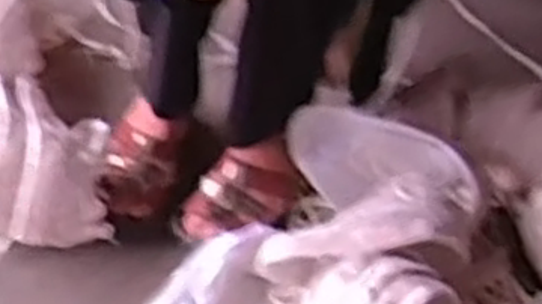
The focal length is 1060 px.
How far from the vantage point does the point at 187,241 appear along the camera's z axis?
4.131 feet

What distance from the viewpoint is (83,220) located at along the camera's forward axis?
46.53 inches

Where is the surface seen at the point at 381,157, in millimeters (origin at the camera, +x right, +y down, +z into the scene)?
(134, 7, 1303)

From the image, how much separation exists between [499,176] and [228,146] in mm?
349

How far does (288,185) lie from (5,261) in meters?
0.358

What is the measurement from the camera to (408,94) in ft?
4.466

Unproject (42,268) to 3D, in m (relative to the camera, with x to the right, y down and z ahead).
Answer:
(-0.270, 0.138, 1.233)

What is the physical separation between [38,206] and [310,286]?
317mm

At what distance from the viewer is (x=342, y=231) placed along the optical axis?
1145 mm

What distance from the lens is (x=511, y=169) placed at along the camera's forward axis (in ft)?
4.410

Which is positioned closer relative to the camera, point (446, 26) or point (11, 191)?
point (11, 191)

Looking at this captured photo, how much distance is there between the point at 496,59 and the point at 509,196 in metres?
0.368

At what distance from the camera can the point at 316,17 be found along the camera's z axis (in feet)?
3.696

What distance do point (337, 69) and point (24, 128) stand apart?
1.246ft

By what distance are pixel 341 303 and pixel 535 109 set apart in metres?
0.406

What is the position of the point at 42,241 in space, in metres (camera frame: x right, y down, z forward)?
(-0.261, 0.102, 1.193)

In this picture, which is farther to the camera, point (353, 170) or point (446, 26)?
point (446, 26)

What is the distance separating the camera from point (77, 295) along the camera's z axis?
3.992 ft

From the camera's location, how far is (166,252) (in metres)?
1.261

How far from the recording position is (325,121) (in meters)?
1.227
